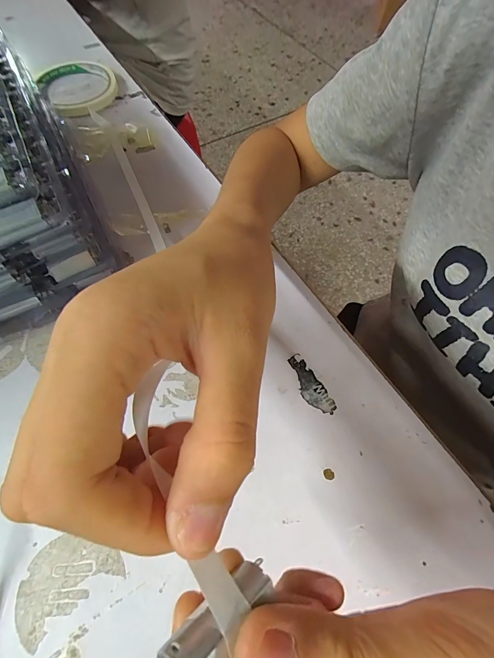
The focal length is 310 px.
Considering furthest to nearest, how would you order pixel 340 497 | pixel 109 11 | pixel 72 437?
1. pixel 109 11
2. pixel 340 497
3. pixel 72 437

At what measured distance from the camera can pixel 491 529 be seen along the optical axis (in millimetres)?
183

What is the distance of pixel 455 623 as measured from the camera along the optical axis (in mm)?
84

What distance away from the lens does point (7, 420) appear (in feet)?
0.685

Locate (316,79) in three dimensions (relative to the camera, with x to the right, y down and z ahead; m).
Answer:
(0.368, -1.317, 1.653)

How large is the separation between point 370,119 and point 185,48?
67.1 centimetres

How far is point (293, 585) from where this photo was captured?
10.6 centimetres

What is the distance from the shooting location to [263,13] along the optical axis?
1.838m

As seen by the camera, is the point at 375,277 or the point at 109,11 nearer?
the point at 109,11

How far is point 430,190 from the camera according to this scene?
225 millimetres

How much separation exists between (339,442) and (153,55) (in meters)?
0.805

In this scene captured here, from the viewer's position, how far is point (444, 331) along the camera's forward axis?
0.760ft

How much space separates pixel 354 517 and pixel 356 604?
40mm

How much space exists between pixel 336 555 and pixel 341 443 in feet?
0.199

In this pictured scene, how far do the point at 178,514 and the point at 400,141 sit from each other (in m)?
0.268

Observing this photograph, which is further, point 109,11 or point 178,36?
point 178,36

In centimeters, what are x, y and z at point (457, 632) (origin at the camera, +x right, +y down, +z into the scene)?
(5.4, 7.8, 8.1)

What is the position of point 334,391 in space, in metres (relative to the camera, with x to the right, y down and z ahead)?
(0.061, 0.044, 0.217)

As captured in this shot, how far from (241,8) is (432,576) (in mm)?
2653

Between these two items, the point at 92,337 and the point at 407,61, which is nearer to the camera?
the point at 92,337

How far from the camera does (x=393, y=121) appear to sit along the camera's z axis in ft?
0.702

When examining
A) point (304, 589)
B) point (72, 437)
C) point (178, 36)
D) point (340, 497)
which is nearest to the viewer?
point (72, 437)

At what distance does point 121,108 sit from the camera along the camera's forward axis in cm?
34.1
